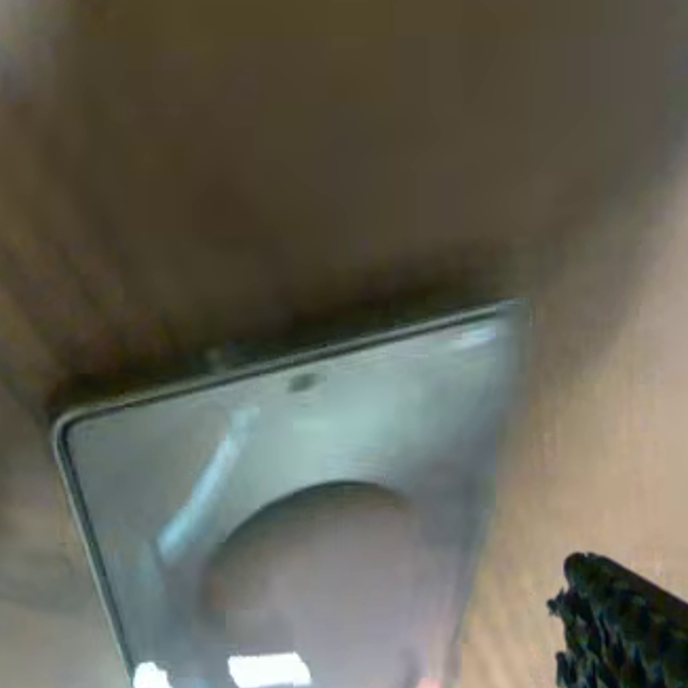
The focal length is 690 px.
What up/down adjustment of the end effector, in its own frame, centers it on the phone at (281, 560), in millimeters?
Move the gripper 25 millimeters down.
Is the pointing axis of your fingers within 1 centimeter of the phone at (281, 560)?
No.
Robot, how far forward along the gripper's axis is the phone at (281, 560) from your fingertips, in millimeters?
33 millimeters or so.
